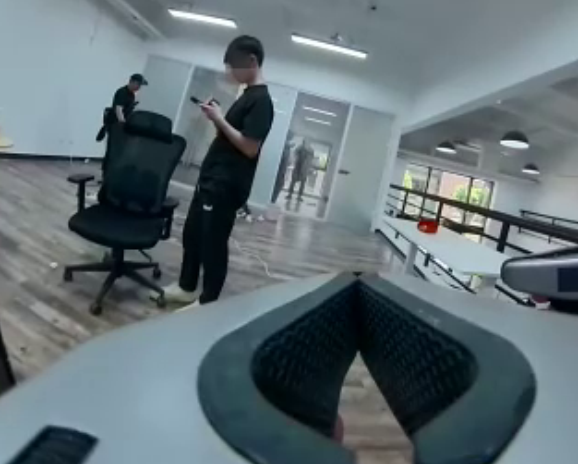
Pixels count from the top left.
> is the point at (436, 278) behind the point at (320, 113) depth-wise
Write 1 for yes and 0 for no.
0
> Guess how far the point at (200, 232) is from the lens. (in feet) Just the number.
5.2
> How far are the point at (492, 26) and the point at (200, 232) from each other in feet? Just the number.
11.3
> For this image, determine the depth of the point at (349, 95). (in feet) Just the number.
15.2
